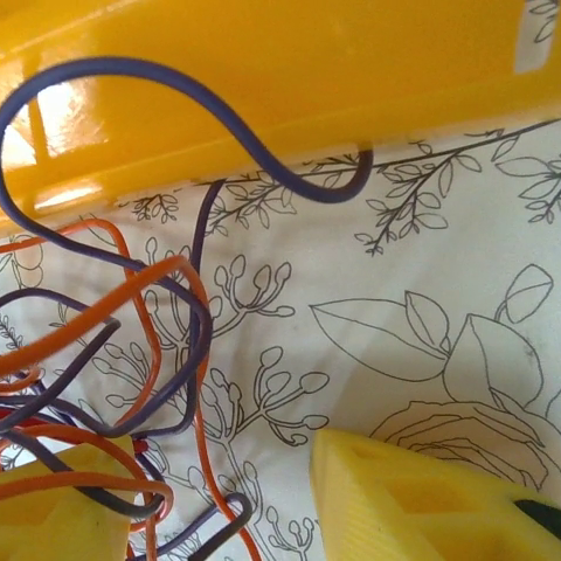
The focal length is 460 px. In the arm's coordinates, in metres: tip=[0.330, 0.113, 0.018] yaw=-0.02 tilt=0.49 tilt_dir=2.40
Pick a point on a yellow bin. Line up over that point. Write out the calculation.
Yellow bin: pixel (324, 75)
Spot straight below the gripper: (236, 439)
Gap right in the image ≈ 0.025 m
Gap up in the image ≈ 0.063 m
Image right, in the arm's axes = (cos(yaw), sin(yaw)) = (cos(-0.02), sin(-0.02)) = (1.000, -0.020)
Image up, in the arm's axes = (-sin(yaw), cos(yaw)) = (0.020, 1.000)
Move = gap right × image right + gap up × image up = 0.025 × (1.000, -0.020) + 0.063 × (0.020, 1.000) = (0.026, 0.062) m
New position = tip + move = (0.330, 0.113) + (0.026, 0.062) = (0.356, 0.175) m
Length of the move = √(0.026² + 0.062²) = 0.067 m
Already lined up (within 0.02 m)? 0.067 ≥ 0.02, so no
